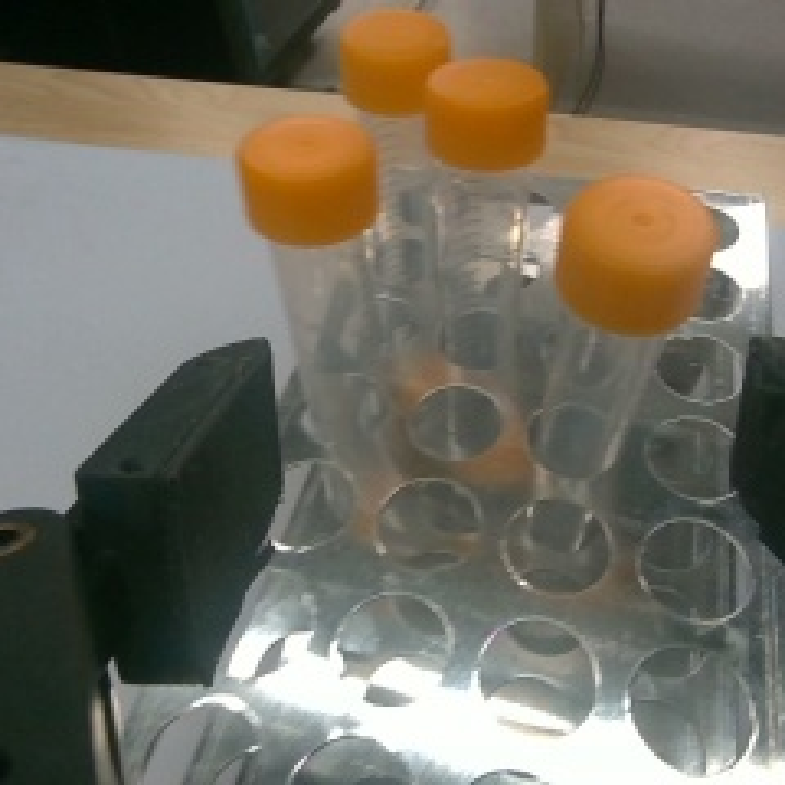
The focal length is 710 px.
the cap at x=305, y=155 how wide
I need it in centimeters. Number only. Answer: 1.9
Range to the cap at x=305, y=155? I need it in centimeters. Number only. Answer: 10.3
